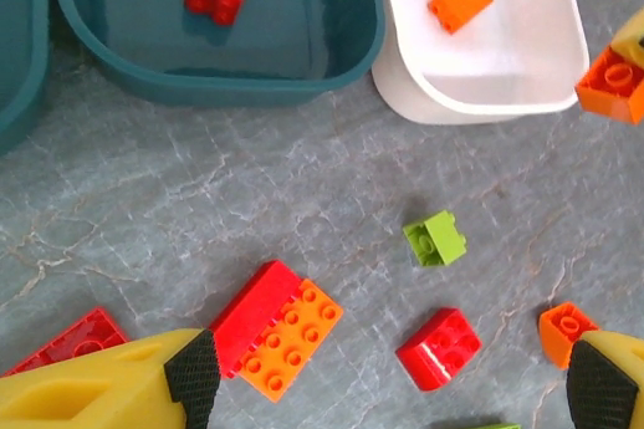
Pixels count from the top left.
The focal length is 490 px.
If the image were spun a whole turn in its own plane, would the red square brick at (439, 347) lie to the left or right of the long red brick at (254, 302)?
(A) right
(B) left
A
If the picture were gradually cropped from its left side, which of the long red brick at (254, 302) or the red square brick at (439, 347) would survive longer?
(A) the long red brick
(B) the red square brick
B
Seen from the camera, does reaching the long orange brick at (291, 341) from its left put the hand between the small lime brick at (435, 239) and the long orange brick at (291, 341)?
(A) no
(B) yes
A
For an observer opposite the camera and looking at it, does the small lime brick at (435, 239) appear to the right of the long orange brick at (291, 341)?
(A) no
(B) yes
A
